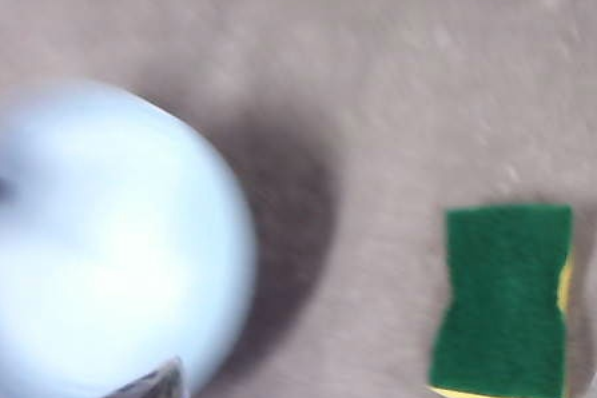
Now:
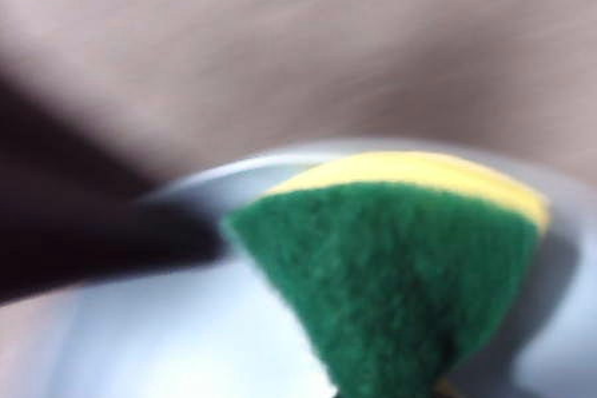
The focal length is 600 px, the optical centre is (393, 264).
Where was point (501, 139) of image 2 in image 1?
[240, 185]
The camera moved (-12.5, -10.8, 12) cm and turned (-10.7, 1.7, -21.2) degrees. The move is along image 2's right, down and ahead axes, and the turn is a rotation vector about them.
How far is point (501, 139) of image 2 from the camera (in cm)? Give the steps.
Match in image 1: (240, 185)
Lens distortion: small
With the camera's turn undone = (240, 185) rotated by (10.7, -1.7, 21.2) degrees = (275, 11)
Disparity in x = 275 - 501 = -226 px
Pixels from centre = 275 - 393 = -118 px
Depth = (focal length * move right - pixels from centre * move ahead) / disparity = (600 * (-12.5) - (-118) * 12) / (-226) = (-7500 - (-1416)) / (-226) = -6084 / (-226) = 26.9 cm
